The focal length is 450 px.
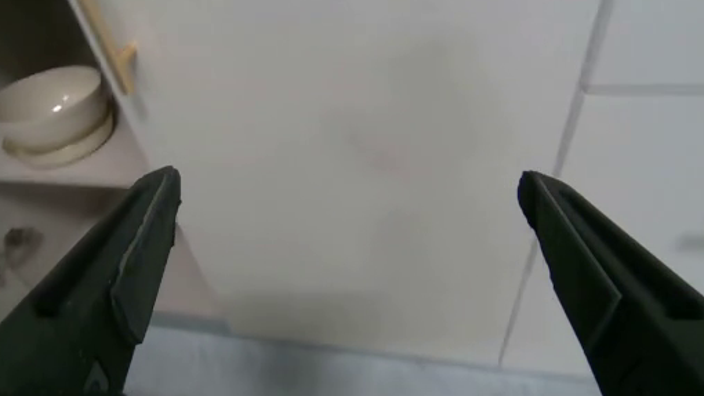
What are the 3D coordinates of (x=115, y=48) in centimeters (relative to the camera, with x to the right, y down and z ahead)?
(-19.6, -12.3, 36.0)

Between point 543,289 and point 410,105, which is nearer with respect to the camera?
point 410,105

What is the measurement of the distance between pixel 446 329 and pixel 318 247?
218 mm

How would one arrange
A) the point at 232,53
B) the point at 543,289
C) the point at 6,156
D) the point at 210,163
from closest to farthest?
the point at 232,53
the point at 210,163
the point at 543,289
the point at 6,156

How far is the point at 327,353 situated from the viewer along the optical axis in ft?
2.606

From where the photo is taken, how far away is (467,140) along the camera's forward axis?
15.51 inches

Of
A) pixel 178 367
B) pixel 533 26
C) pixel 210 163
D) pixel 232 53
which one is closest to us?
pixel 533 26

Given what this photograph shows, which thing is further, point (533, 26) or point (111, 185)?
point (111, 185)

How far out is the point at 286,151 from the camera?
426 mm

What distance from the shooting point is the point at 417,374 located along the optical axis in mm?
758

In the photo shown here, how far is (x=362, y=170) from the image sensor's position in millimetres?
432

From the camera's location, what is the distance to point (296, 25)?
0.336 meters

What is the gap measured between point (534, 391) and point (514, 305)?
10.26 inches

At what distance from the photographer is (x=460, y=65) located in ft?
1.136

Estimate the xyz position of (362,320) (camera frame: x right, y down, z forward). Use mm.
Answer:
(12, 168, 627)

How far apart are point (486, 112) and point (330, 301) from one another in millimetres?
336

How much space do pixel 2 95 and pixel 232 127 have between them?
15.34 inches

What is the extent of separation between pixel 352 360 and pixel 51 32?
0.789 m

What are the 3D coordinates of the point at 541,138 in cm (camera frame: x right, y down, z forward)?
(15.5, -4.9, 38.5)

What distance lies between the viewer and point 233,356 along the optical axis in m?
0.804

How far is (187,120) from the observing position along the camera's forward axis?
415 millimetres

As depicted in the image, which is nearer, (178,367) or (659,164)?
(659,164)

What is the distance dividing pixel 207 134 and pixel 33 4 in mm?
585
